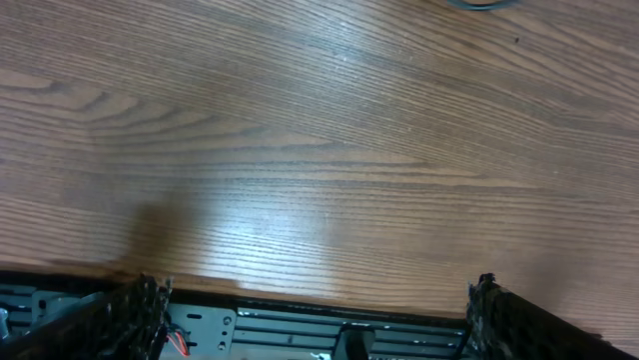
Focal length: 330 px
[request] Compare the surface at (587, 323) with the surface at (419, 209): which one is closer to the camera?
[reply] The surface at (419, 209).
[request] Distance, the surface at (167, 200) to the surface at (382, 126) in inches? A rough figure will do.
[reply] 9 in.
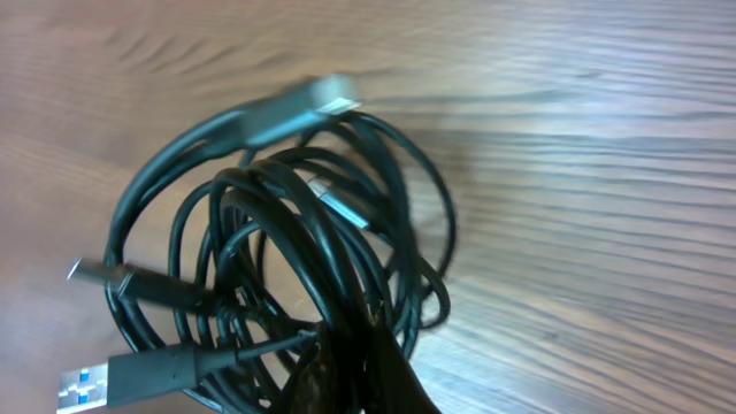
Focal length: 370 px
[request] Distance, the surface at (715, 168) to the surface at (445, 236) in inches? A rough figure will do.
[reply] 6 in.
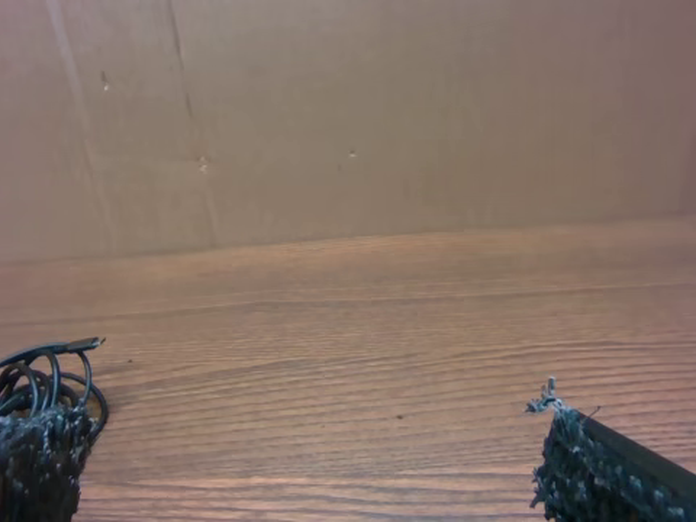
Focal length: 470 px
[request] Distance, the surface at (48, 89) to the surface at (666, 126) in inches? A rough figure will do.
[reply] 29 in.
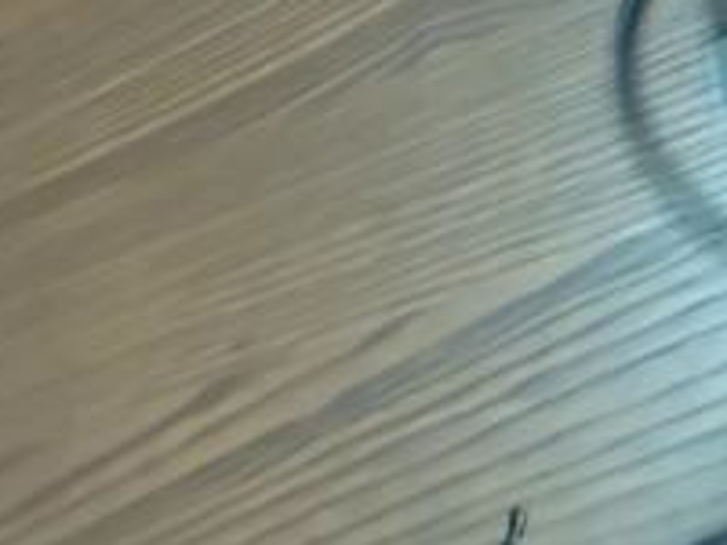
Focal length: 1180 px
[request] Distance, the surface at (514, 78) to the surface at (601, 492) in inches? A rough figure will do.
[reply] 5 in.
